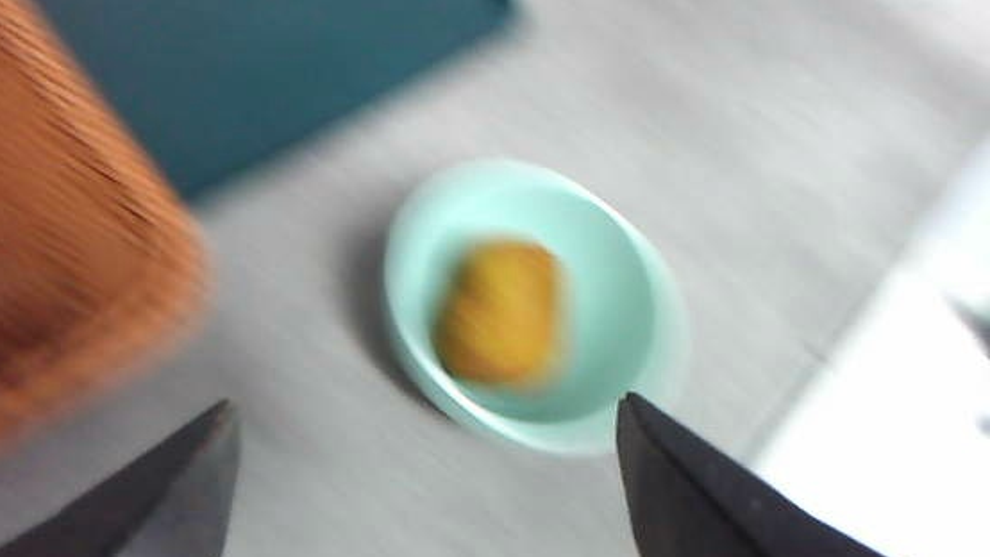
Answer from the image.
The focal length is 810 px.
Prompt: Compute the lateral displacement of the bowl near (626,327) from the center of the fingertips. (Unit: millimetres)
Response: 84 mm right.

Prompt: Say how far the tool tip is from the wicker basket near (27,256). (Unit: millimetres)
Response: 249 mm.

Prompt: How far must you still advance to be level with the yellowish fruit near (499,324)? (Unit: millimetres)
Response: 185 mm.

